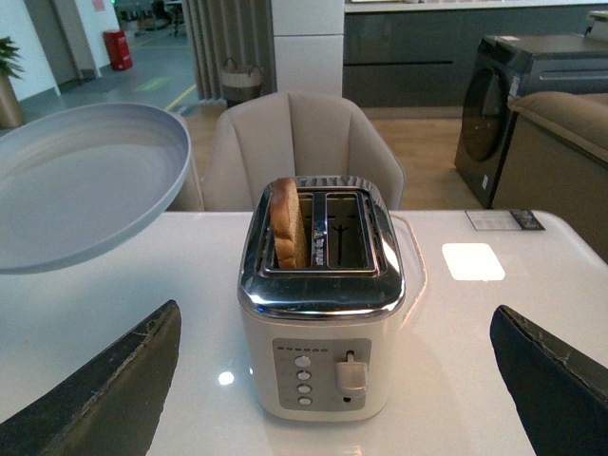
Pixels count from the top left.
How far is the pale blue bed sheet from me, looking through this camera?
There isn't a pale blue bed sheet in this view.
what is distance of the bread to the camera
approximately 366 mm
